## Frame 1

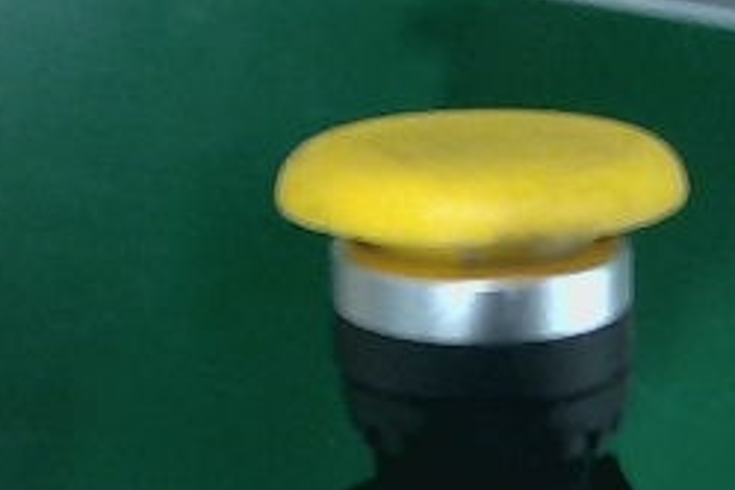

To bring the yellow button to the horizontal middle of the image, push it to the left.
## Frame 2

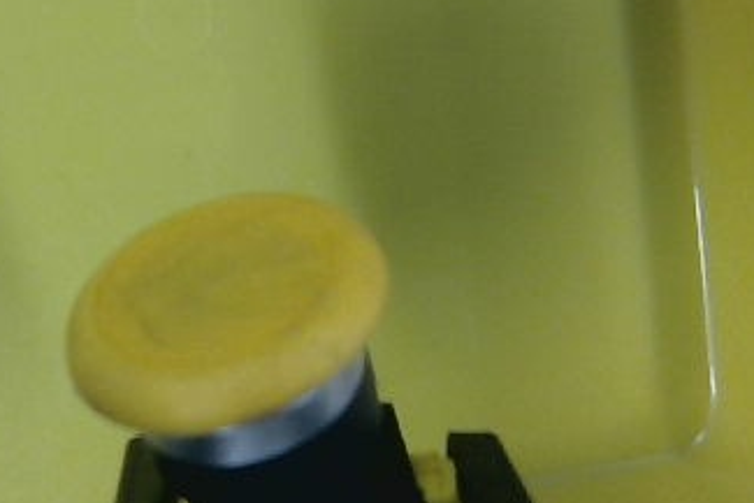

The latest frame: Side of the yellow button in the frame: left.
